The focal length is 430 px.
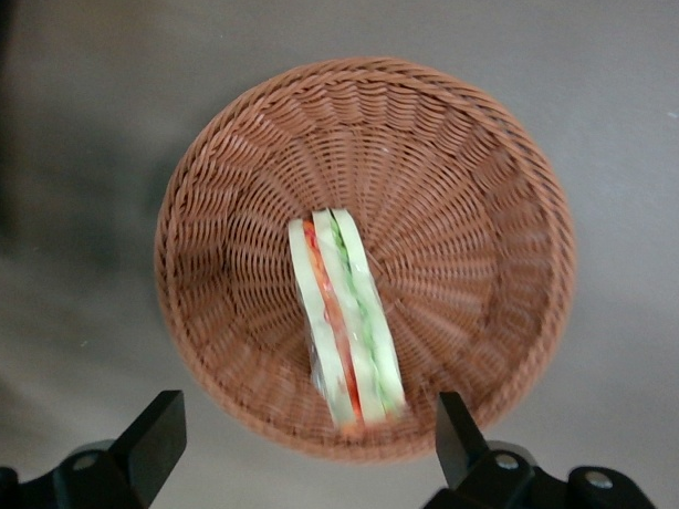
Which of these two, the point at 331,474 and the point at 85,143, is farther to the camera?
the point at 331,474

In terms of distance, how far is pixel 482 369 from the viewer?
33.1 centimetres

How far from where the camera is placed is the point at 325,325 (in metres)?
0.275

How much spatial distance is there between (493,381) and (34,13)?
1.458 ft

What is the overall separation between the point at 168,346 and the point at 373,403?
21.7 cm

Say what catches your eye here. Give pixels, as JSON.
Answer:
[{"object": "triangular clear-wrapped sandwich", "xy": [343, 322]}]

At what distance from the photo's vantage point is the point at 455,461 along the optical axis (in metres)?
0.121

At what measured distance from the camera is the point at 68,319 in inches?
15.14

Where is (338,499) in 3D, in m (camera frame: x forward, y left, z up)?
(0.408, 0.000, -0.236)

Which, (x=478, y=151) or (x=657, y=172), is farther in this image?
(x=657, y=172)

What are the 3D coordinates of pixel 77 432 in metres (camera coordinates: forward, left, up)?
(0.410, 0.251, -0.170)

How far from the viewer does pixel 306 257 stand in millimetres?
299

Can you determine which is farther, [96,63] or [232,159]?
[96,63]

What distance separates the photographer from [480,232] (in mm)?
330

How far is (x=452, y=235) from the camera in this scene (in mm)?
329

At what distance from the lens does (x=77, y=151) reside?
35.0 cm

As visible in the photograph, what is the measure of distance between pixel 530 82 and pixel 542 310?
0.549ft

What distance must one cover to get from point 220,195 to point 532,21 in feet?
0.856
